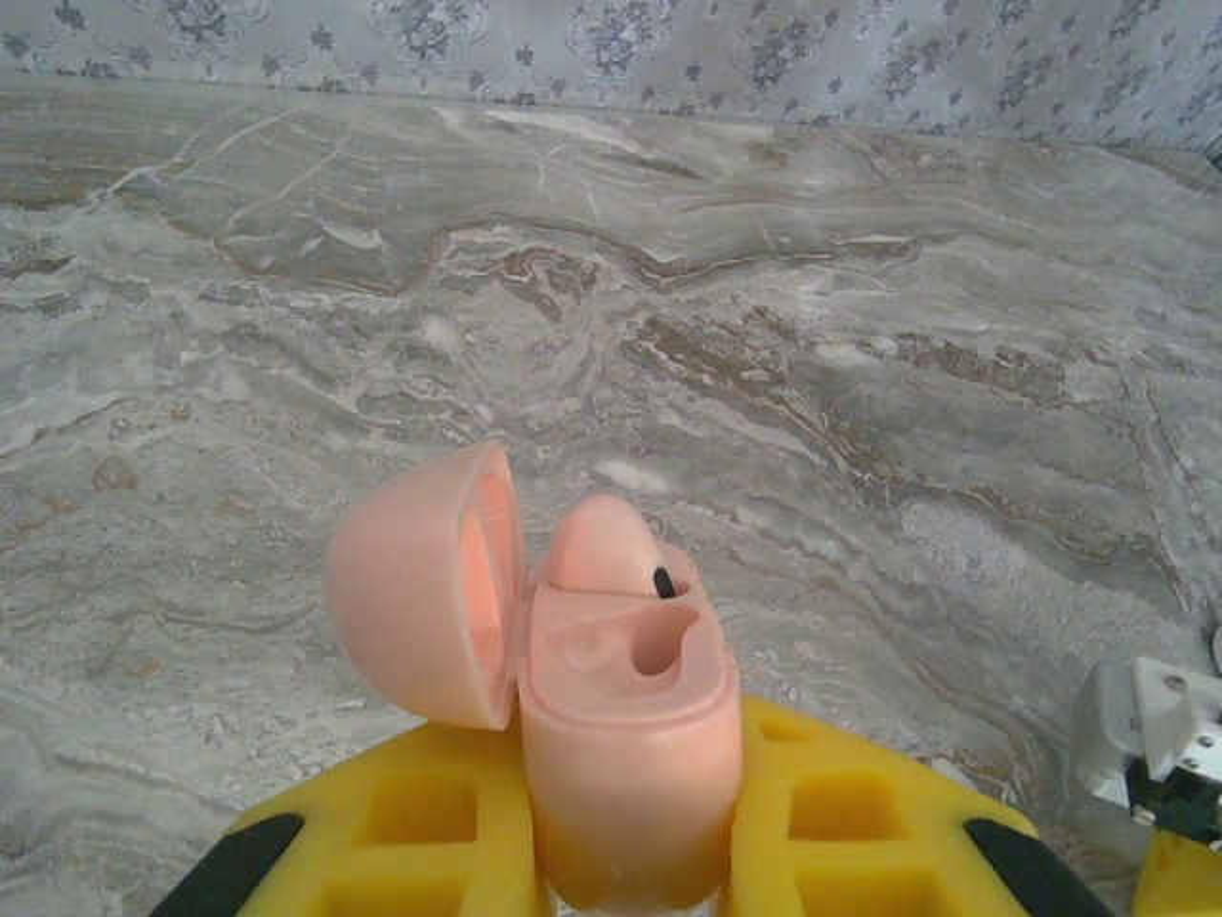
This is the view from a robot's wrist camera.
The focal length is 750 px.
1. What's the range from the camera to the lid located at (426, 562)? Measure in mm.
Roughly 64 mm from the viewpoint.
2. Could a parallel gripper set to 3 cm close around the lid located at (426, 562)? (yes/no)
Yes
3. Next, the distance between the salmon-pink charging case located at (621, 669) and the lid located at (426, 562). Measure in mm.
Somewhere around 20 mm.
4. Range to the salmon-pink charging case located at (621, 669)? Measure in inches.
The depth is 2.7 in.
